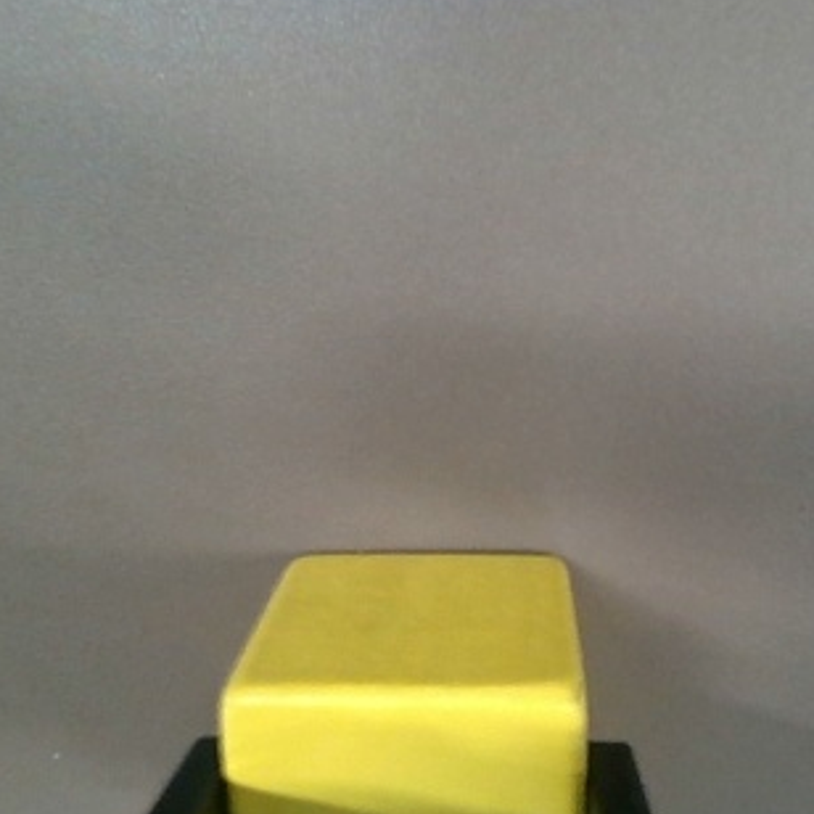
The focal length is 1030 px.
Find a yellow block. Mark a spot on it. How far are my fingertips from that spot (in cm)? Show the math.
Where the fingertips would meet: at (420, 799), depth ≈ 16.4 cm
Yellow block: at (408, 693), depth ≈ 13.8 cm
Forward = object depth - fingertip depth = 13.8 - 16.4 = -2.6 cm
Right of the fingertips ≈ 0.0 cm
Down from the fingertips ≈ -2.4 cm
Distance = √(forward² + right² + down²) = √((-2.6)² + 0.0² + (-2.4)²) = 3.5 cm
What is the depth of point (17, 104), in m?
0.167
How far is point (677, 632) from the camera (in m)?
0.187
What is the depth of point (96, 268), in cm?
17.3
